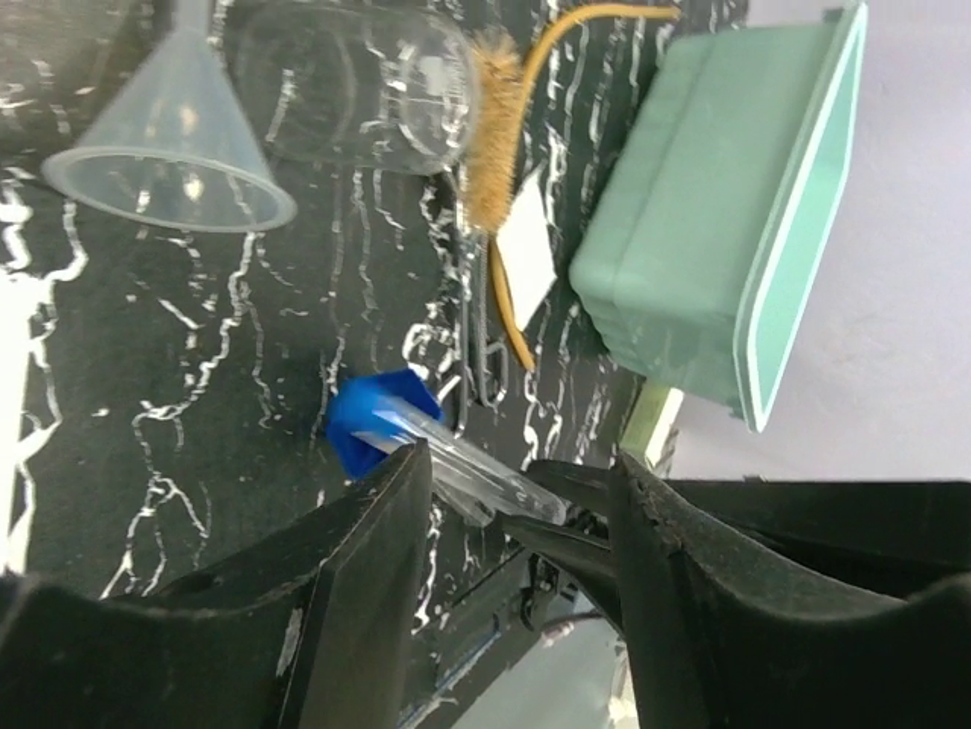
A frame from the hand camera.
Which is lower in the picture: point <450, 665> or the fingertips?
Point <450, 665>

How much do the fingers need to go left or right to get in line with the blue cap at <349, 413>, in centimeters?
Left: 8 centimeters

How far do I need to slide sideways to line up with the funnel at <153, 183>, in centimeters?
Left: 12 centimeters

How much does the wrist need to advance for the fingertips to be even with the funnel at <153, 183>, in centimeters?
Approximately 10 centimeters

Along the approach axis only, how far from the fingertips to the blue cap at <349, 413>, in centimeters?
Approximately 10 centimeters

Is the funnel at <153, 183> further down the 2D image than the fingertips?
No

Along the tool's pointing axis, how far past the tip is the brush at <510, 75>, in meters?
Approximately 0.22 meters

